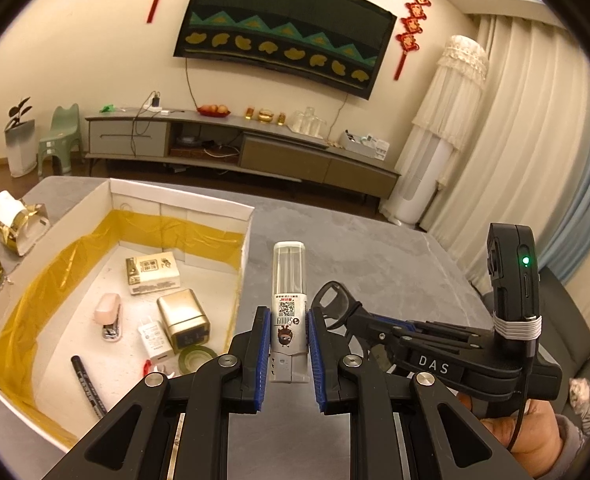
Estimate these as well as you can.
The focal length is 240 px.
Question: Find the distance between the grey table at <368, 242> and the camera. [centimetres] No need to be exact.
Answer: Approx. 57 cm

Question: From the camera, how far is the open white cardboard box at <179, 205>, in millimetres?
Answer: Approx. 293 mm

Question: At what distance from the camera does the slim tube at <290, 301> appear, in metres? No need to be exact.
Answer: Approx. 0.12 m

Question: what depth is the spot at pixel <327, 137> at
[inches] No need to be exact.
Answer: Approx. 71 in

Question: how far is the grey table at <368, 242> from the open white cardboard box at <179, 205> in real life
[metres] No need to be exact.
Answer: Approx. 0.44 m

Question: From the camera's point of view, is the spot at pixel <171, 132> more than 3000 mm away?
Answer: No

